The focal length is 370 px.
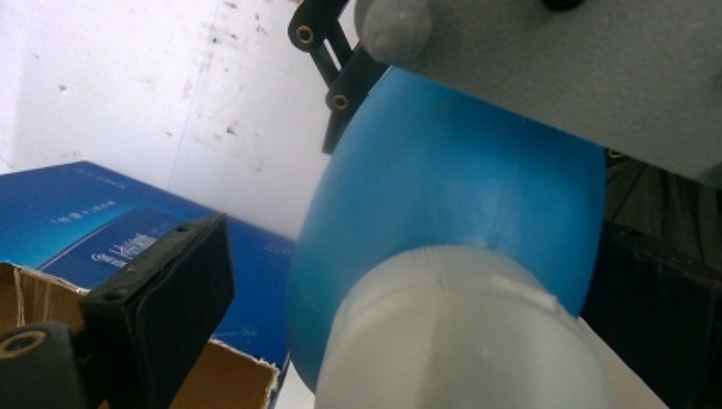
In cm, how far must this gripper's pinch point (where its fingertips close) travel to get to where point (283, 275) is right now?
20.4

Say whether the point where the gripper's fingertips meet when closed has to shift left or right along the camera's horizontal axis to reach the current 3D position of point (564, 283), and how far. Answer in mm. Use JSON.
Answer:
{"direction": "right", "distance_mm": 29}

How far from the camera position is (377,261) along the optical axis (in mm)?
69

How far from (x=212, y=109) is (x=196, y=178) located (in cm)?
6.6

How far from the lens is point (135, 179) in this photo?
34.8cm

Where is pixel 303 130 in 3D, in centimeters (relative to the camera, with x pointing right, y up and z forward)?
(-5.2, 6.7, 33.3)

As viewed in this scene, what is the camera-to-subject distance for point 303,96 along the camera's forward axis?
12.76 inches

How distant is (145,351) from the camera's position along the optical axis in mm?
65

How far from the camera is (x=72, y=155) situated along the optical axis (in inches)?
13.73

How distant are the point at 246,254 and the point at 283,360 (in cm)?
11.2

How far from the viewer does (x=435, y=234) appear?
66 mm

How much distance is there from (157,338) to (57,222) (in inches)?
9.50

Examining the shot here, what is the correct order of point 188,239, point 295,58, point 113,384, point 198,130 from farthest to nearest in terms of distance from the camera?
1. point 198,130
2. point 295,58
3. point 188,239
4. point 113,384

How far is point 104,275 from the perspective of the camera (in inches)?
8.55

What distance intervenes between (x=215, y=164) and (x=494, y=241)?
0.32m

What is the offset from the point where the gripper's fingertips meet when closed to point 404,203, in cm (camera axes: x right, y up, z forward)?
(-0.2, 0.8, -4.5)

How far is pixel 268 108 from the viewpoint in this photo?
328 mm

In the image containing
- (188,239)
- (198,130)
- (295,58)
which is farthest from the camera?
(198,130)

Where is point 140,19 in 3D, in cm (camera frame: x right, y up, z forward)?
(-18.8, 15.8, 31.2)

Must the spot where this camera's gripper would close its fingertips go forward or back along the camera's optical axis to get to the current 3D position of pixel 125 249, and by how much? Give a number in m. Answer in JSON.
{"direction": "forward", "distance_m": 0.134}

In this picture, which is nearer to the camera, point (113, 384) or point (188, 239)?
point (113, 384)

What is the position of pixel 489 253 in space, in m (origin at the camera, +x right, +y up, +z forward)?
(0.022, -0.008, 0.064)

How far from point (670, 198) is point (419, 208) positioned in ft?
1.45

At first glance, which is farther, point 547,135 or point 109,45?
point 109,45

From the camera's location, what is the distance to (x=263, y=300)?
25.7cm

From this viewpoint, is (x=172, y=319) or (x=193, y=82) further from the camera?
(x=193, y=82)

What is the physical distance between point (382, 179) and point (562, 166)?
34 millimetres
